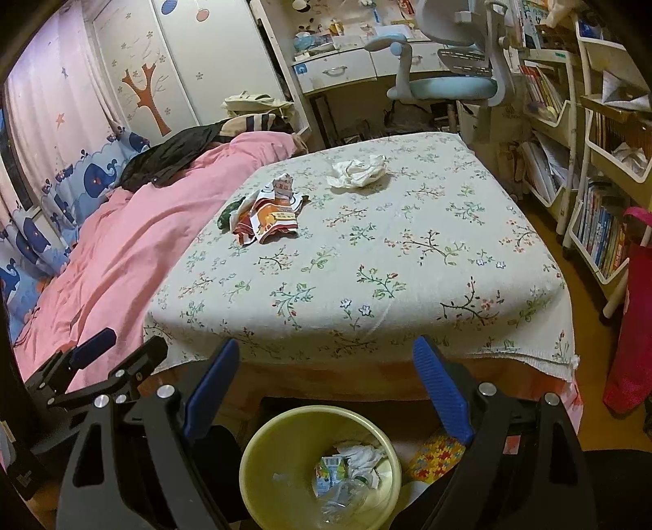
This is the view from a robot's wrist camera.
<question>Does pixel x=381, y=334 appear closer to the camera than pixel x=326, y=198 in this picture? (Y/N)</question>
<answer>Y</answer>
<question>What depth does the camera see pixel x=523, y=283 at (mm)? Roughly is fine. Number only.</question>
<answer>158</answer>
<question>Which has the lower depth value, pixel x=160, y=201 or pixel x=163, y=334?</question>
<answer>pixel x=163, y=334</answer>
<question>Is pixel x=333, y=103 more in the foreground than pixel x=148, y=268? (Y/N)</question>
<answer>N</answer>
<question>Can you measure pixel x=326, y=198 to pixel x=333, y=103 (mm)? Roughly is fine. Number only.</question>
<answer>1620</answer>
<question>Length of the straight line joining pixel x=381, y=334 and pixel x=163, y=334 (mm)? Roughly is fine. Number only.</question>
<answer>301</answer>
